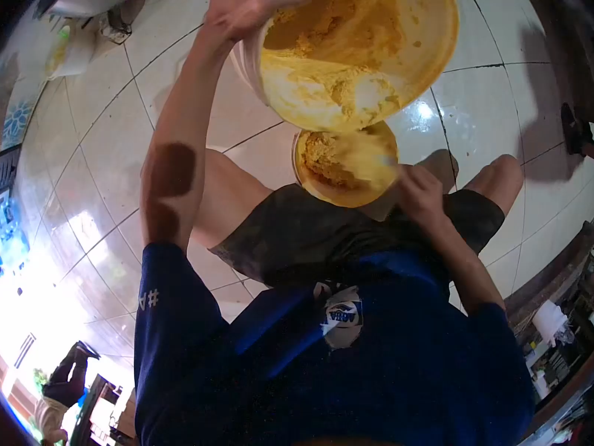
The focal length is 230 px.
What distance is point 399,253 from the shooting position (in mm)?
376

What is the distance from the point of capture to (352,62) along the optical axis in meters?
0.38

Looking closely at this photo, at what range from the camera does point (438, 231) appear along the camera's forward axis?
33.0cm

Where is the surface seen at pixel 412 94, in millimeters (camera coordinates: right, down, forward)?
(203, -228, 320)

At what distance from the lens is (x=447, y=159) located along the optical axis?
1.903 feet

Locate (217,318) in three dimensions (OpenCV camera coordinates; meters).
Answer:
(-0.093, 0.111, 0.237)

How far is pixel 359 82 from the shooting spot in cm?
37.7

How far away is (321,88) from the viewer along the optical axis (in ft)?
1.27

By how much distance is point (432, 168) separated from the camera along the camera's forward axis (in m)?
0.60

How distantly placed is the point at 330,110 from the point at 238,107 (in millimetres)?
337

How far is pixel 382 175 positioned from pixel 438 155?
1.484 feet

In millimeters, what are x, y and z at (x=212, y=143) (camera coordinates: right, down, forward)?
(-236, -219, 575)

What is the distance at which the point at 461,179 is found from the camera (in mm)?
601

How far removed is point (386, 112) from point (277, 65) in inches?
9.26

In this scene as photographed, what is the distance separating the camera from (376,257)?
374 mm
